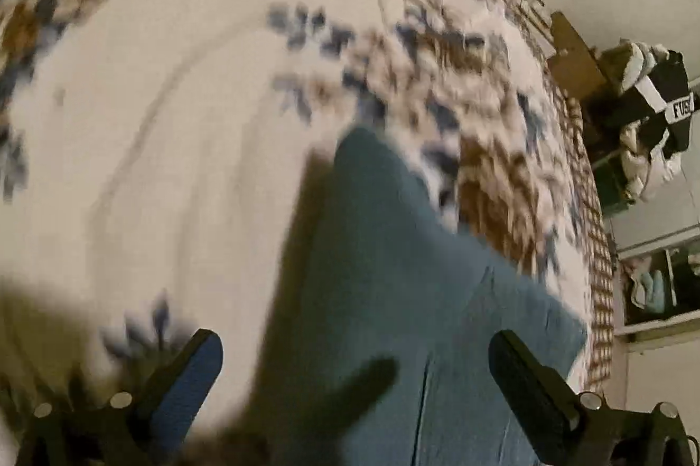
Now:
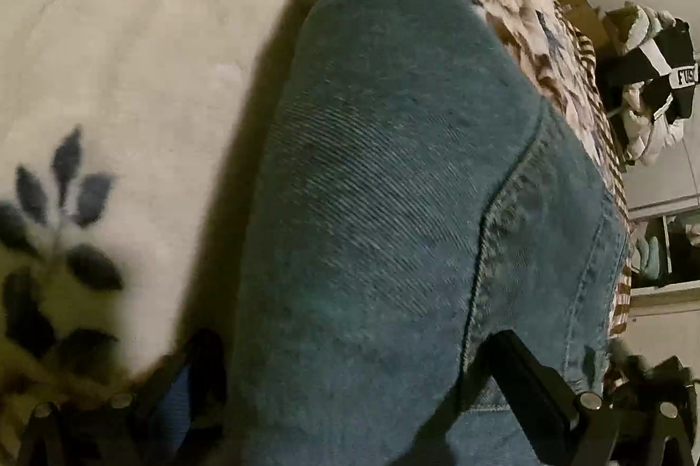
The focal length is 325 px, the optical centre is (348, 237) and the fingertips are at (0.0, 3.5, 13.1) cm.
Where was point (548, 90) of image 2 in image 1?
[519, 190]
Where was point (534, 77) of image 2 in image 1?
[507, 180]
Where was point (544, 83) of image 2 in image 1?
[517, 184]
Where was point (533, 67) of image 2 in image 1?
[507, 171]
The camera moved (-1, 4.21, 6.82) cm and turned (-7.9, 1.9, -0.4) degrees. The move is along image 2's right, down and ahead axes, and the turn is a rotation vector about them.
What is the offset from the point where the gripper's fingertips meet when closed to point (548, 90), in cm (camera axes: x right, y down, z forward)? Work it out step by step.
Match in image 1: (519, 190)
Lens distortion: too large to triangulate
Estimated depth ≈ 22.2 cm
Right of the camera ≈ 17.4 cm
Down from the camera ≈ -12.8 cm
Offset = (right, down, depth) - fingertips = (17.4, -12.8, 22.2) - (0.0, 3.5, 13.1) = (17.4, -16.3, 9.1) cm
Between the fingers? no
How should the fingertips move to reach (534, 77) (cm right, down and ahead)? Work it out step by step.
Match in image 1: (507, 180)
Lens distortion: too large to triangulate
Estimated depth ≈ 21.7 cm
Right of the camera ≈ 15.7 cm
Down from the camera ≈ -13.6 cm
Offset = (right, down, depth) - fingertips = (15.7, -13.6, 21.7) - (0.0, 3.5, 13.1) = (15.7, -17.1, 8.6) cm
Between the fingers? no
